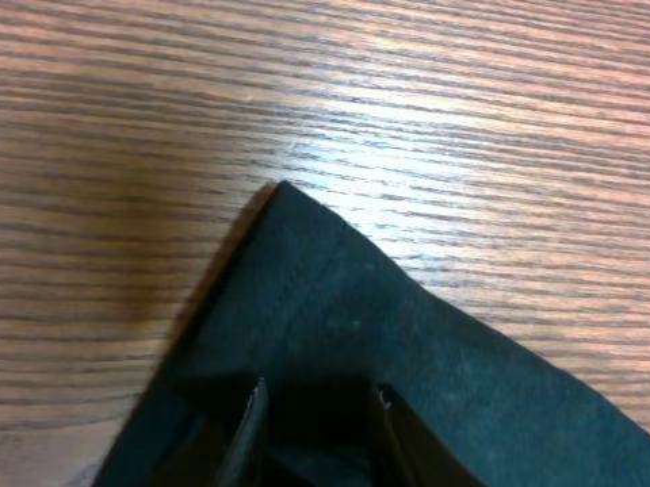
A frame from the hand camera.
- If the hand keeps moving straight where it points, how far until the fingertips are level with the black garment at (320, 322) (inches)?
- Approximately 0.9 inches.
